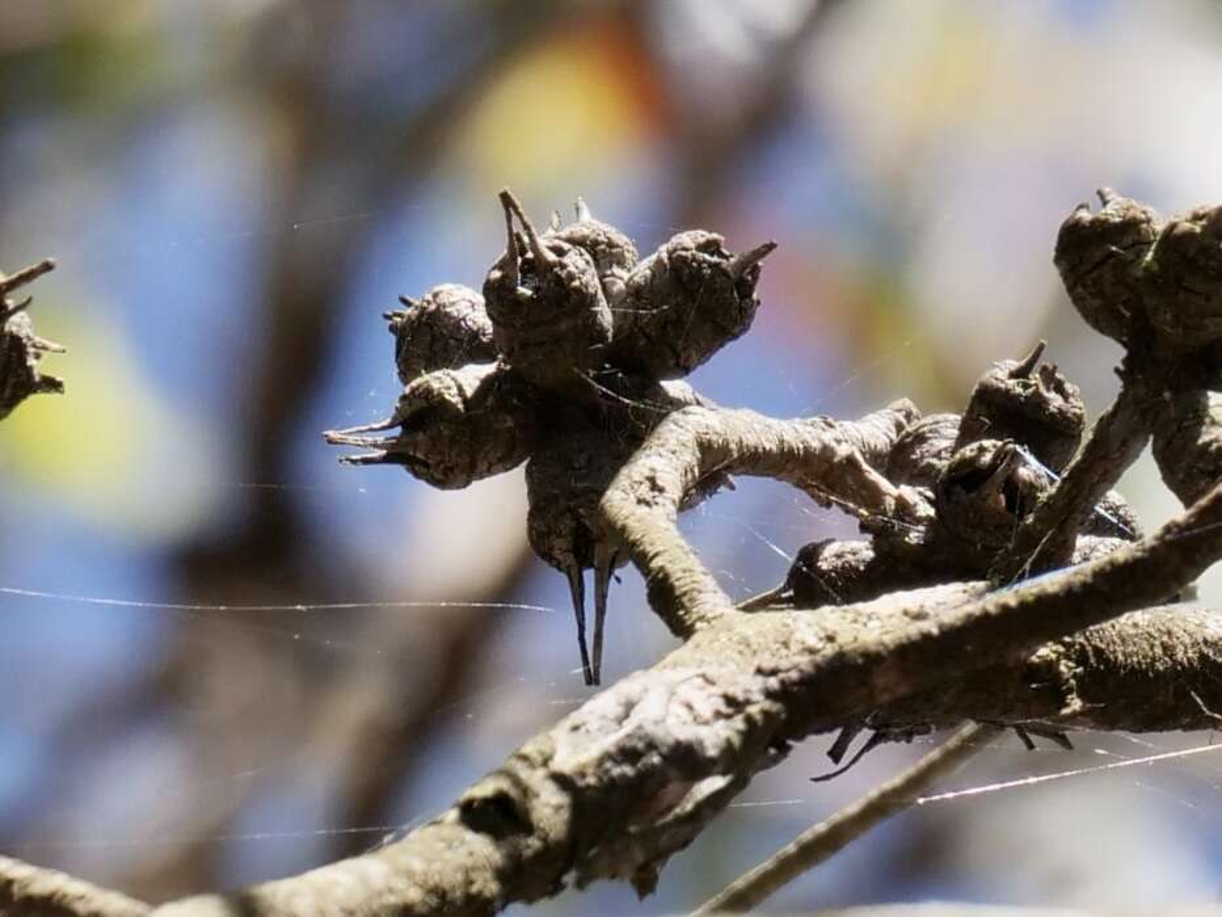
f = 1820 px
Measured across, the cluster of seed capsules located at (557, 375) comes to 2.5 cm.
The picture puts the pointed capsule spike located at (601, 600) at a depth of 11.2 cm.
The length of the dried seed capsule located at (576, 522) is about 1.6 cm.
The depth at the cluster of seed capsules located at (557, 375) is 11.8 cm.
